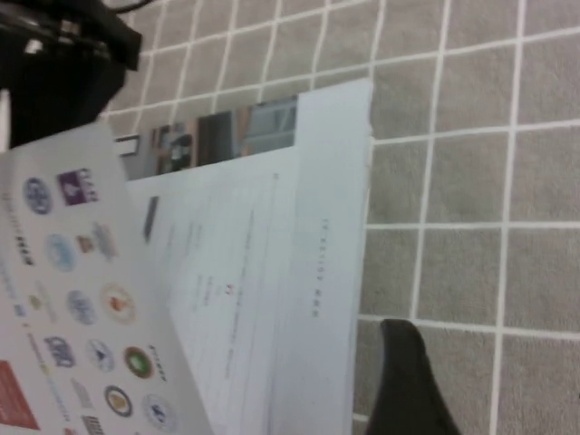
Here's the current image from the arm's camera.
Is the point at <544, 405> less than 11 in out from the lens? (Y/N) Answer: Y.
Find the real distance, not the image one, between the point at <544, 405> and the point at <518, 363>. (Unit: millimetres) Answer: 19
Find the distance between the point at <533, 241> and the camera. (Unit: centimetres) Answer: 25.0
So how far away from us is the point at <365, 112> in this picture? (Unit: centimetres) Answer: 31.5
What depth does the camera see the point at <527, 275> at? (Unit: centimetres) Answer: 24.6
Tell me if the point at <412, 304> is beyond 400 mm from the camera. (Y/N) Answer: N.
